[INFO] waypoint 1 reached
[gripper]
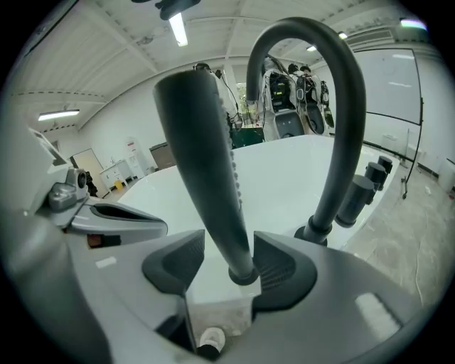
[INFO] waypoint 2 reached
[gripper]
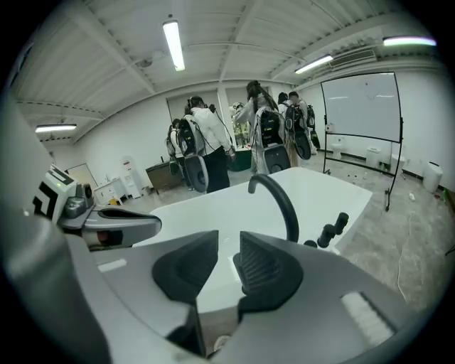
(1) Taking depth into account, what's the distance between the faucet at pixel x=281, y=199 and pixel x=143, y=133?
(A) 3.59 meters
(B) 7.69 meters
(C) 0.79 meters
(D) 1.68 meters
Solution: A
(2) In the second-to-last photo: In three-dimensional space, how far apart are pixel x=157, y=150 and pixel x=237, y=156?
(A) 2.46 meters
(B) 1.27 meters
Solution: A
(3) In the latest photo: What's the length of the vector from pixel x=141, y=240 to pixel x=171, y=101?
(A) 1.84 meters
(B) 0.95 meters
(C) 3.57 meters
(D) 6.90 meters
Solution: C
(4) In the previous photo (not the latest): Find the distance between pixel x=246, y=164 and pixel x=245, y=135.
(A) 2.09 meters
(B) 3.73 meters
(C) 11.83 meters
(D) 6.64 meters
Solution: A
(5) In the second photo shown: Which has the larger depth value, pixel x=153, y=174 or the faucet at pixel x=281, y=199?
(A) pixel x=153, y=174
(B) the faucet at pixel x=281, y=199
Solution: A
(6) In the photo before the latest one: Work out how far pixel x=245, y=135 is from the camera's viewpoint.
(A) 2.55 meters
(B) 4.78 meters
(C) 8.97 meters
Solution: A
